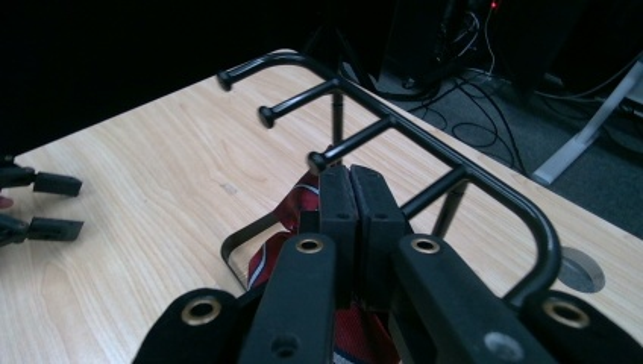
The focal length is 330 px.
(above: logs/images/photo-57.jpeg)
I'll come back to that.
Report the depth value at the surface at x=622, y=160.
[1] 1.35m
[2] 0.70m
[1]
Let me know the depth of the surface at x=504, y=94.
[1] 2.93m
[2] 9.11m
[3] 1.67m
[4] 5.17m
[3]
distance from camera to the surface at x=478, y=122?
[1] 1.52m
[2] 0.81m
[1]
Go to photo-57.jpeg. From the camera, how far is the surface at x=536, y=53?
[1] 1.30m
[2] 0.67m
[1]
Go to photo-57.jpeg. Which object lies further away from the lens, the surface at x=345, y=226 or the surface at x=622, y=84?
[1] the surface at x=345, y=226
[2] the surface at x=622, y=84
[2]
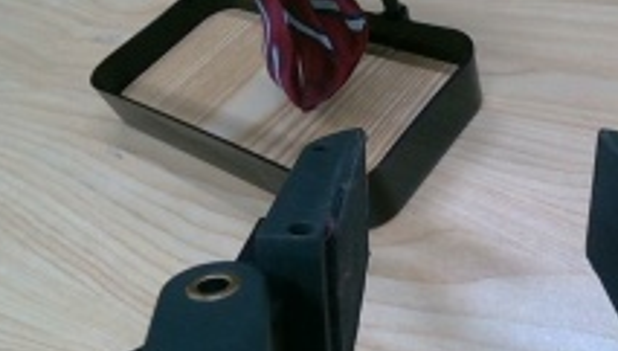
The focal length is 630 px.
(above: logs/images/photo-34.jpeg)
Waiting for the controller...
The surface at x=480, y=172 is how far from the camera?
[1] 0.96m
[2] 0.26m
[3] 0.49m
[2]
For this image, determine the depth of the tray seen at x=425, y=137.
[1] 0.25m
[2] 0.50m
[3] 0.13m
[1]
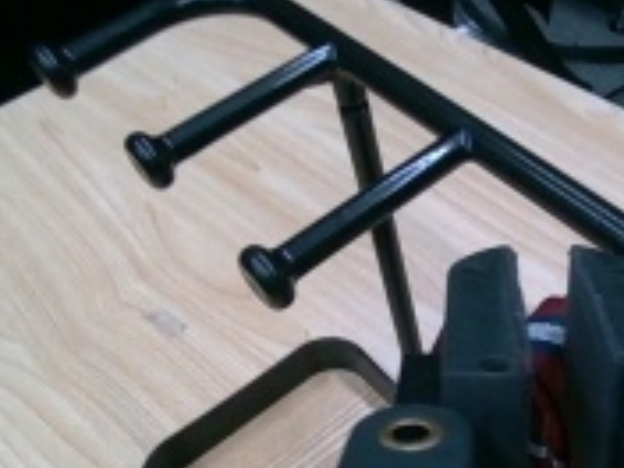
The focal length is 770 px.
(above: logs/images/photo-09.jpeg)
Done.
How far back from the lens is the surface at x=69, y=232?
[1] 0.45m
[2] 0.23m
[1]
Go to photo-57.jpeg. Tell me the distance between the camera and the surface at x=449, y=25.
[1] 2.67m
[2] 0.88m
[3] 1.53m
[3]
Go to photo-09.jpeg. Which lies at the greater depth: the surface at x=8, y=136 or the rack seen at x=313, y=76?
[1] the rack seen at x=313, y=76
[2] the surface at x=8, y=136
[2]
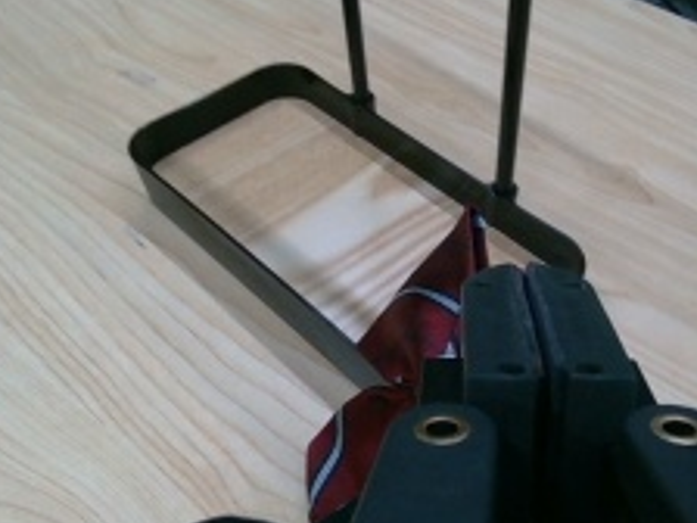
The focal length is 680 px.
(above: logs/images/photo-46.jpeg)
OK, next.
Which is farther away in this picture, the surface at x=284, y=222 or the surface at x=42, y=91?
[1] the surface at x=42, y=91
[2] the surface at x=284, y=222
[1]
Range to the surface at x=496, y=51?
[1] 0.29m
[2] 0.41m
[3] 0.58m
[2]
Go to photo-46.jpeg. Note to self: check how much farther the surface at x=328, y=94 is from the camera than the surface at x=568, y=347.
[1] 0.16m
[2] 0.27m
[2]
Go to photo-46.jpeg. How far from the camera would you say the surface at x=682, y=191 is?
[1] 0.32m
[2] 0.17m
[1]
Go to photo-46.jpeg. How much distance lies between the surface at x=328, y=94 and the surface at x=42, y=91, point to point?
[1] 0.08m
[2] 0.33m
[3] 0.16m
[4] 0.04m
[3]
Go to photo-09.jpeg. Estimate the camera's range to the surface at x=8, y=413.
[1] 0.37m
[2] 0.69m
[1]
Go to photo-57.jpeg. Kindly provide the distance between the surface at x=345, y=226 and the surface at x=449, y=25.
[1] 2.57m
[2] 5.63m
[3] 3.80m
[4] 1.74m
[4]
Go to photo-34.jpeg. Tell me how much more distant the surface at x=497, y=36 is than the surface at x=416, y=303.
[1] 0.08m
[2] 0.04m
[1]
